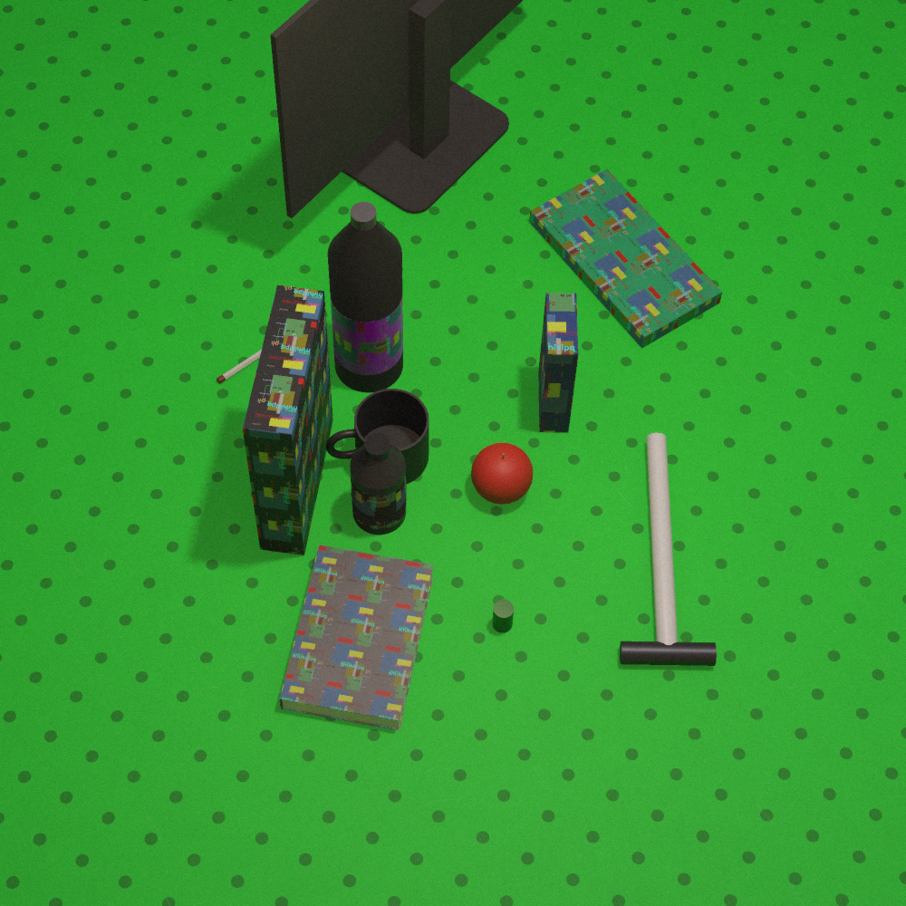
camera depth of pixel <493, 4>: 260 centimeters
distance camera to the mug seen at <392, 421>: 241 centimeters
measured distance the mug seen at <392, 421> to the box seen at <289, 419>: 33 centimeters
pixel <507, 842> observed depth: 214 centimeters
